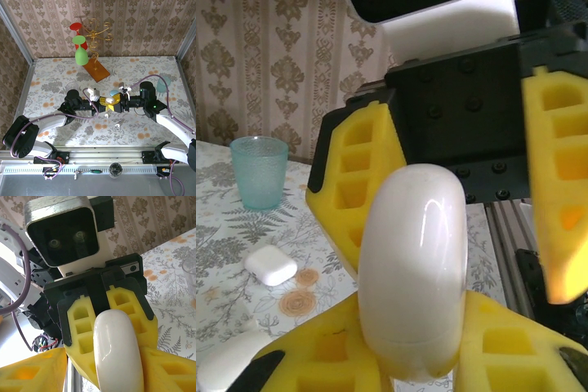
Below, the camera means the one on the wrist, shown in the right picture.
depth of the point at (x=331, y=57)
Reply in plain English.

It's 0.622m away.

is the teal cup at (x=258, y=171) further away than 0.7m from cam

No

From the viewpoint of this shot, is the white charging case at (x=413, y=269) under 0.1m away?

Yes

